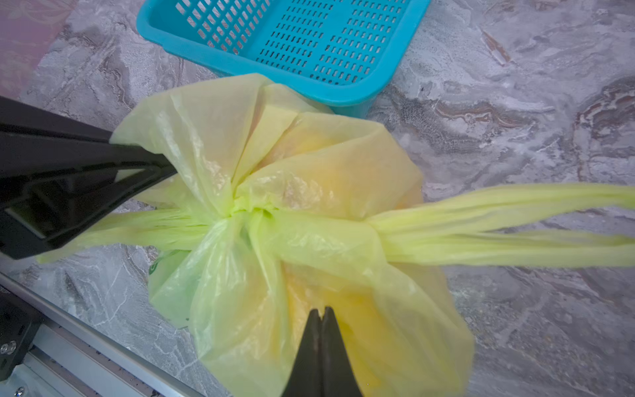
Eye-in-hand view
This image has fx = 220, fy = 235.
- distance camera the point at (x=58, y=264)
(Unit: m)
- It's 0.295m away.
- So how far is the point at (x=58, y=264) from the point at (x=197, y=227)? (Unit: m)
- Roughly 0.321m in a straight line.
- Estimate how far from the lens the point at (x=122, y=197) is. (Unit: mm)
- Approximately 129mm.
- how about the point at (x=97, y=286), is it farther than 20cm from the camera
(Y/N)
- Y.
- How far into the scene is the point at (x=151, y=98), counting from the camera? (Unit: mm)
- I'd say 117mm.
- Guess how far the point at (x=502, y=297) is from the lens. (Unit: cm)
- Looks like 18.2cm.
